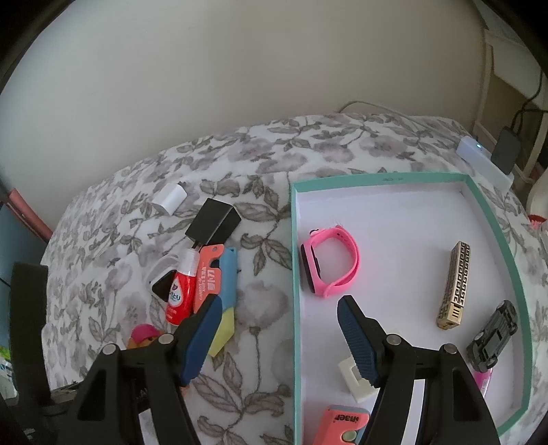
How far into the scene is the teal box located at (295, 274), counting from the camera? 0.161 m
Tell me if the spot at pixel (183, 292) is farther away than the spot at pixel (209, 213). No
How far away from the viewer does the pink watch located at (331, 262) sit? 0.186 m
